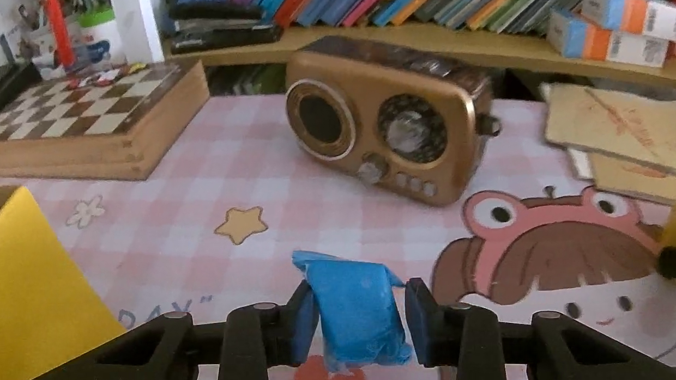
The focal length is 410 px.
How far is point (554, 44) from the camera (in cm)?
39.6
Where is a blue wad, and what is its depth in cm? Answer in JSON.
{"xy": [358, 313], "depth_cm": 12.8}
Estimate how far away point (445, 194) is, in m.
0.253
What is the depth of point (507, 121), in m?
0.347
